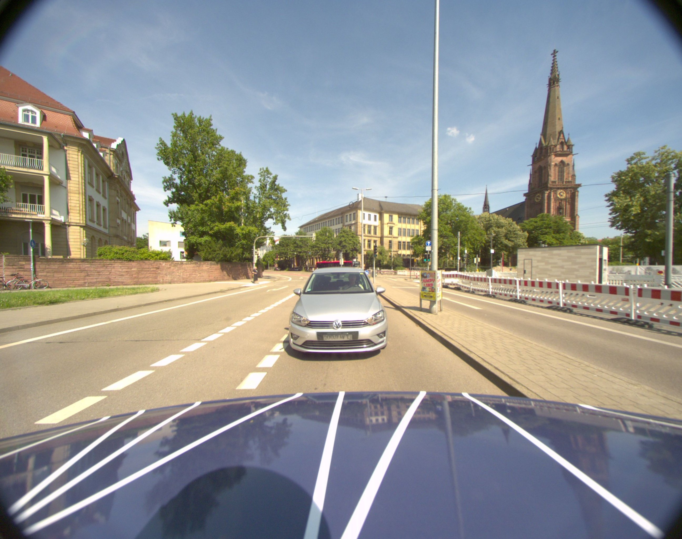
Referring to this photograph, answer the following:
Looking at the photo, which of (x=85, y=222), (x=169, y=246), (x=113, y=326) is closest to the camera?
(x=113, y=326)

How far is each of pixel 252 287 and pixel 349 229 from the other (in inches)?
1867

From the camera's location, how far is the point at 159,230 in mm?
71255

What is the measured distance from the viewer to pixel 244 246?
2977 cm

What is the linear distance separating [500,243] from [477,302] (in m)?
63.2

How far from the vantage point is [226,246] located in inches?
1094

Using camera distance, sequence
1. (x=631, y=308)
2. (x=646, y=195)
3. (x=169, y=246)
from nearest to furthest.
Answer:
(x=631, y=308) → (x=646, y=195) → (x=169, y=246)

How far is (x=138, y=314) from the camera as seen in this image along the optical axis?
9.57 m

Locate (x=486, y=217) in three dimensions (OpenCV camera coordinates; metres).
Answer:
(37.86, -14.39, 63.11)

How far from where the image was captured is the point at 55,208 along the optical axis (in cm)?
2521

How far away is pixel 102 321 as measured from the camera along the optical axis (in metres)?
8.31

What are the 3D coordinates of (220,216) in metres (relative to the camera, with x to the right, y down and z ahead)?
(-14.67, -6.70, 28.71)

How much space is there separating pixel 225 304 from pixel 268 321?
4981mm

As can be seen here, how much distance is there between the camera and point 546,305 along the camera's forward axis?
31.7ft

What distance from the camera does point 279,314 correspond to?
351 inches

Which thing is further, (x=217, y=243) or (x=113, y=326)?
(x=217, y=243)

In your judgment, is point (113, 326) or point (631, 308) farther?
point (631, 308)

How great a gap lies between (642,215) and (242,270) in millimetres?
59114

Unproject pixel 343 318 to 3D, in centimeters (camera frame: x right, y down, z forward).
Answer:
(1, 77, 405)

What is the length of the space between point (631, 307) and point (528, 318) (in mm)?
7847

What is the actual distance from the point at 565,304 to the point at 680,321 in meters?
3.31

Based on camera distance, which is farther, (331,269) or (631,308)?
(331,269)

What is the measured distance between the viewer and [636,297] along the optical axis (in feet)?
21.8
